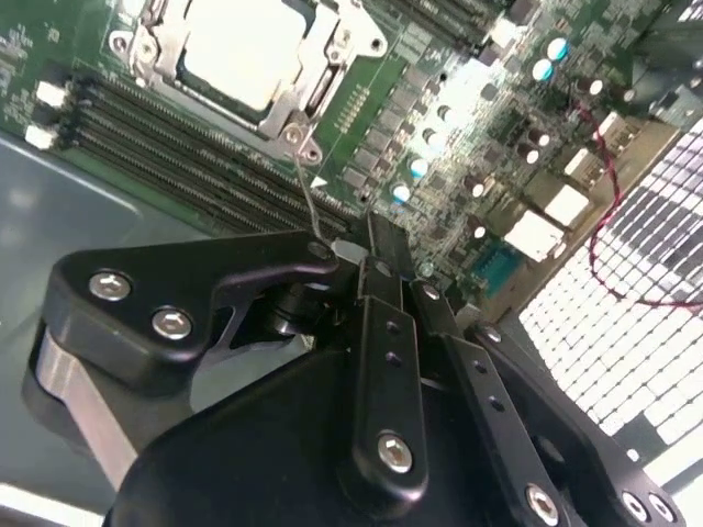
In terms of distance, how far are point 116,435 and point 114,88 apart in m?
0.182

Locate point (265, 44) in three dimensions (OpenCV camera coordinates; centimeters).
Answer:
(-3.5, -9.0, 18.0)

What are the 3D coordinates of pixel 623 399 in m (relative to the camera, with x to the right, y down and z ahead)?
(0.089, 0.045, 0.140)

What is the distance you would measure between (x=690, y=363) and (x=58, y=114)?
253mm

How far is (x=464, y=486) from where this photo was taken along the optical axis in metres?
0.070

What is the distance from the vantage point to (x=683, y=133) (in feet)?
0.550

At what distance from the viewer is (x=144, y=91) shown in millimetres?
195

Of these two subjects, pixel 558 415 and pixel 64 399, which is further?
pixel 558 415

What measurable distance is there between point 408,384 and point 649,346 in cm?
10.7

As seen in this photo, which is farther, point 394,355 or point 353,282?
point 353,282

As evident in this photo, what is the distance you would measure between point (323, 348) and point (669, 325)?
0.385ft

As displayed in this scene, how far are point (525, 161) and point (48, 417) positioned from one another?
0.681 feet

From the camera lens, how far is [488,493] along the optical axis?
67mm

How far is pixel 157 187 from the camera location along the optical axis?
0.214m

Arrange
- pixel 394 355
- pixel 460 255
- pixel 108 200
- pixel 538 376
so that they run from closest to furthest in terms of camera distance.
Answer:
pixel 394 355 < pixel 538 376 < pixel 108 200 < pixel 460 255

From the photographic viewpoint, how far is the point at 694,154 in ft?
0.530

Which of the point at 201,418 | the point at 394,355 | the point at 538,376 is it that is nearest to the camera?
the point at 201,418

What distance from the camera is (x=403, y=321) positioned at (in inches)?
3.84

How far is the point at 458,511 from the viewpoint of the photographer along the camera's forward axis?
6.5 centimetres

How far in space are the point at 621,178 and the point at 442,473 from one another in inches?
6.63

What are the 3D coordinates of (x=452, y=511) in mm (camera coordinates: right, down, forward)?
(15, 38, 65)

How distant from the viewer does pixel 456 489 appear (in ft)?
0.226

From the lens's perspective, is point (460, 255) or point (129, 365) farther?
point (460, 255)
